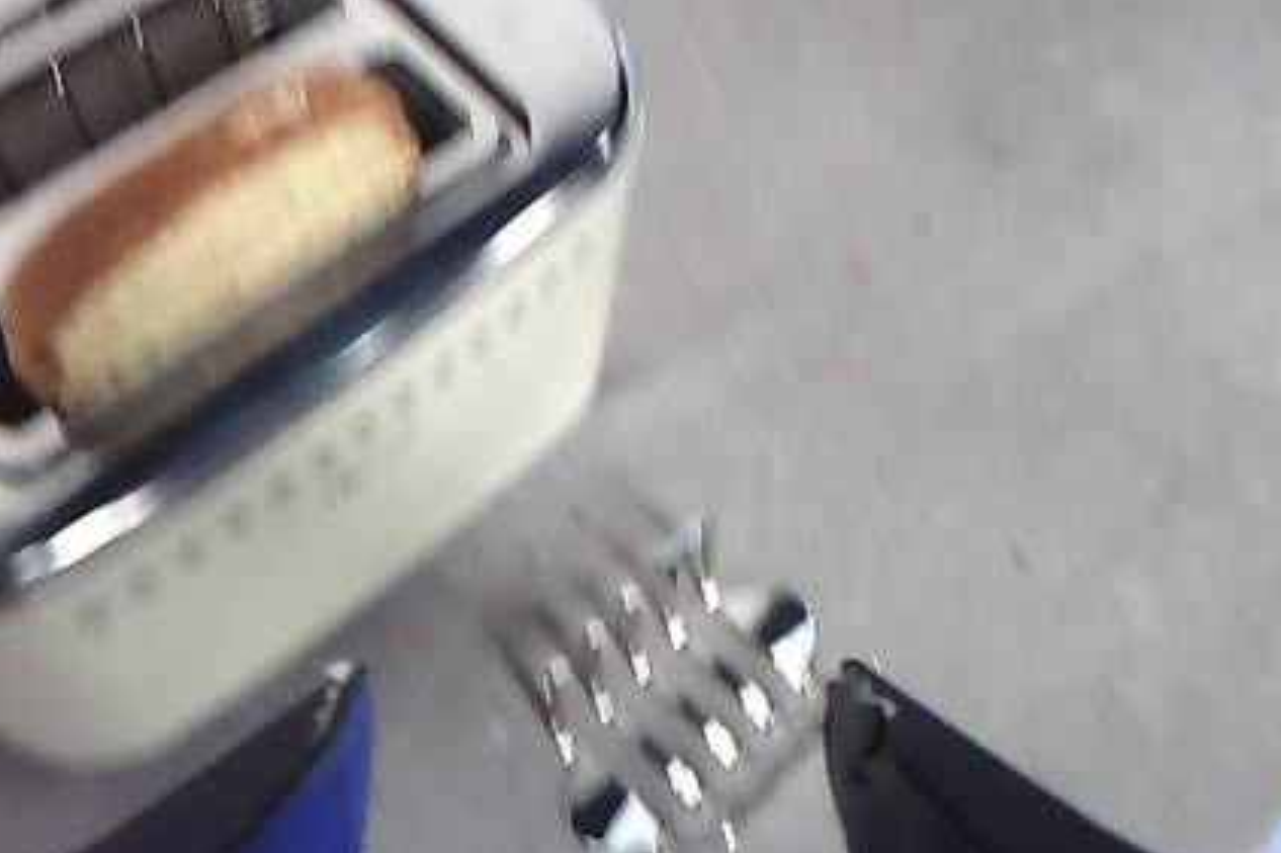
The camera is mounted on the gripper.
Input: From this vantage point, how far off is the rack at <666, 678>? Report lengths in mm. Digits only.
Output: 491
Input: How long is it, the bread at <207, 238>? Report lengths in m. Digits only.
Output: 0.107
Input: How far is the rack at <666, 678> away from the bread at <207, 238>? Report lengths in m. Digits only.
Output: 0.251
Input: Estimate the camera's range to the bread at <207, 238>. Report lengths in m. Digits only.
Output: 0.308
